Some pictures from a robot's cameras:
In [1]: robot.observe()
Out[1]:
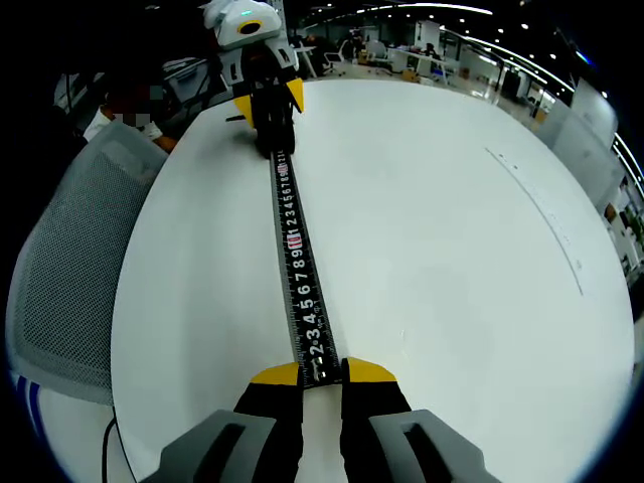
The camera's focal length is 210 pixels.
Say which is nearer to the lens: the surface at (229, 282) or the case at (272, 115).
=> Pretty sure it's the surface at (229, 282).
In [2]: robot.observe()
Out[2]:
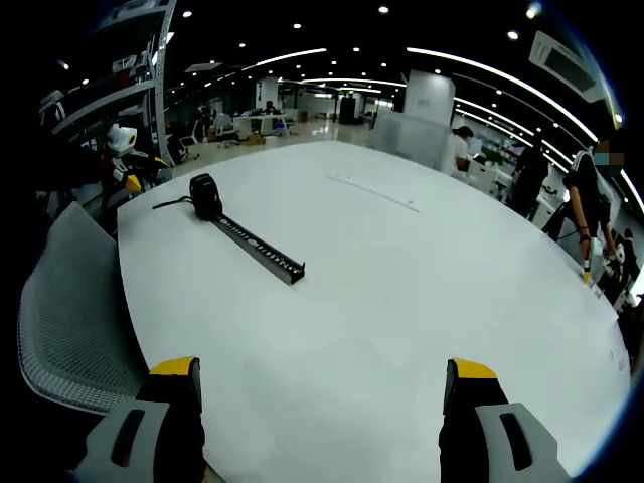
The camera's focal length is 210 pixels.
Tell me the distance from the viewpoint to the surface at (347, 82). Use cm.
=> 448.6 cm.
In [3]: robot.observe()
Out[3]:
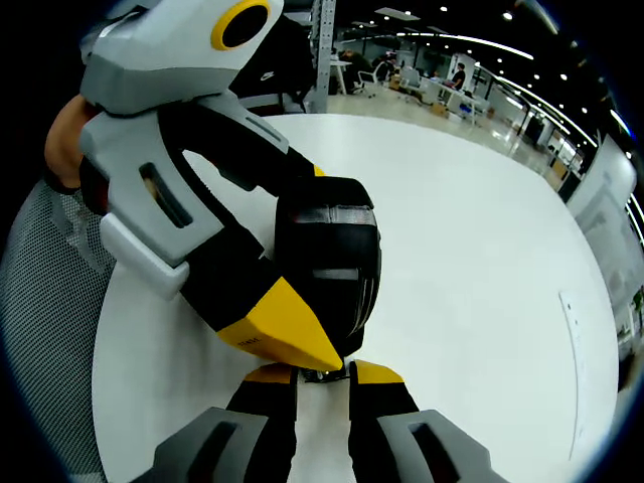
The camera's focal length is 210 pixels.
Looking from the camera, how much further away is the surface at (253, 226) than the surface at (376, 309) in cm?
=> Just about 4.2 cm.
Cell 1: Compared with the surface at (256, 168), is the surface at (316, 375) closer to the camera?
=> yes
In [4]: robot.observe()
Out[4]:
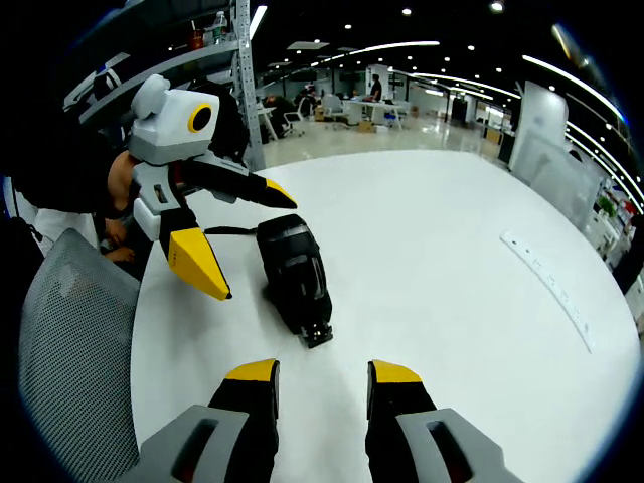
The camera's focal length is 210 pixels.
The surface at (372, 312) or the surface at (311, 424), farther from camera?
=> The surface at (372, 312) is further away.
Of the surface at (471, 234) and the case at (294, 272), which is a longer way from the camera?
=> Probably the surface at (471, 234).
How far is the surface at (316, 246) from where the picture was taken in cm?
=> 16.0 cm, roughly.
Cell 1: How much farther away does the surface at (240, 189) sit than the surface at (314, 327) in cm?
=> Close to 8.7 cm.
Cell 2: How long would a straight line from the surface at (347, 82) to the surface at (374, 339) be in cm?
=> 661.1 cm
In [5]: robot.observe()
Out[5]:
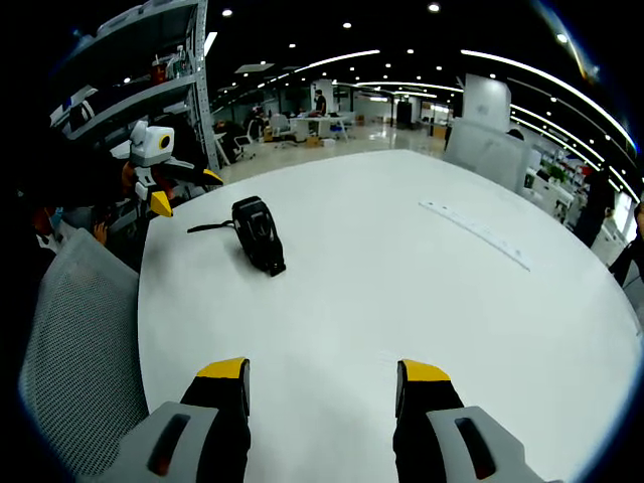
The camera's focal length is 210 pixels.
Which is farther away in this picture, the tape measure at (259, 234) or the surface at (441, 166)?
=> That would be the surface at (441, 166).
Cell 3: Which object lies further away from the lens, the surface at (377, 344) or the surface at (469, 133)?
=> the surface at (469, 133)
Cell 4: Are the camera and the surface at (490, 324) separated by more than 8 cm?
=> yes
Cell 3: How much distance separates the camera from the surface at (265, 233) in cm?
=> Around 18.8 cm.
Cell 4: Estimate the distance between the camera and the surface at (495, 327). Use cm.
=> Roughly 17.3 cm from the viewpoint.
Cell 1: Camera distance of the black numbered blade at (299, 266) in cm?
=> I'd estimate 15.1 cm.
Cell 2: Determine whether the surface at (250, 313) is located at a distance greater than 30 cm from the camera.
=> no
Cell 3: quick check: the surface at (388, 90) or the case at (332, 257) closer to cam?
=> The nearer one is the case at (332, 257).
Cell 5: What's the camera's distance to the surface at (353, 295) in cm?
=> I'd say 25.0 cm.
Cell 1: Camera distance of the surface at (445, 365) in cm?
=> I'd say 11.7 cm.
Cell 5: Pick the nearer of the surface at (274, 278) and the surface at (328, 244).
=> Pretty sure it's the surface at (274, 278).
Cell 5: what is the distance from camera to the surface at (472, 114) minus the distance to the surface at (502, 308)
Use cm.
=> 270.6 cm farther.
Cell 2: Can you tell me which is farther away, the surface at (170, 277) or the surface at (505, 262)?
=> It would be the surface at (505, 262).
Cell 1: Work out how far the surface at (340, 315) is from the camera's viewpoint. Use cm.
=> Maybe 14.0 cm.
